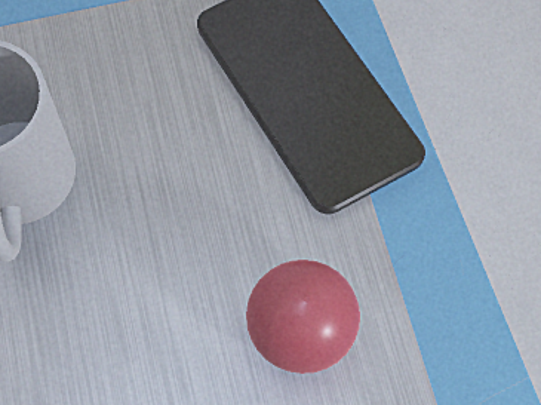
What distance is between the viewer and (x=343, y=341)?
1.371 feet

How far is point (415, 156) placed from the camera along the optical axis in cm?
49.7

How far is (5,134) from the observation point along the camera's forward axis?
49.9 centimetres

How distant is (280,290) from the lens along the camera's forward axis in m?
0.416

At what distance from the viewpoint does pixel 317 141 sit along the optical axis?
1.638 ft

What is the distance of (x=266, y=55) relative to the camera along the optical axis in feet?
1.709

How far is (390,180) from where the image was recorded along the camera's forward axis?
0.493 m

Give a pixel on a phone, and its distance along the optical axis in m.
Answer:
(310,92), 0.512 m

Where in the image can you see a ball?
(303, 316)

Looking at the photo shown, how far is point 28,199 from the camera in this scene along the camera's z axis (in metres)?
0.459
